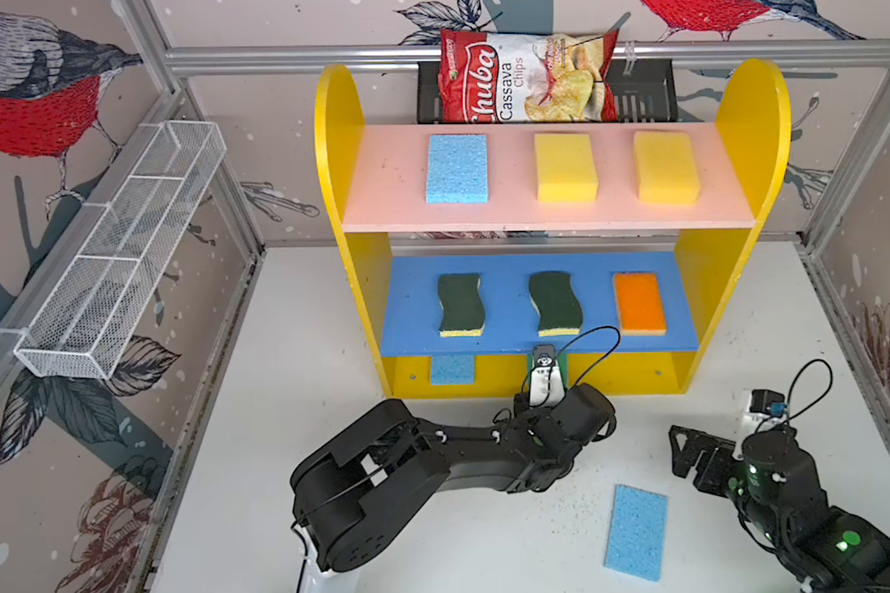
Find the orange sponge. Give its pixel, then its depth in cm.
(640, 298), 93.3 cm
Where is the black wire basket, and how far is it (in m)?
(648, 93), 0.956 m
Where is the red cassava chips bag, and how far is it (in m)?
(486, 77), 0.890 m
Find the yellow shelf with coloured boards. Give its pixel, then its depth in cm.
(468, 252), 125.5 cm
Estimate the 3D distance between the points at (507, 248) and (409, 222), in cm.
58.5
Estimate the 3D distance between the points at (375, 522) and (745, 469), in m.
0.391
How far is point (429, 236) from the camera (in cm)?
126.5
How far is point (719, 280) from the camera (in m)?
0.774
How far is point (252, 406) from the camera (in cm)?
99.4
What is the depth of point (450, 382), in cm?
99.2
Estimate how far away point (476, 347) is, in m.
0.893
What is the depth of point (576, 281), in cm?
96.7
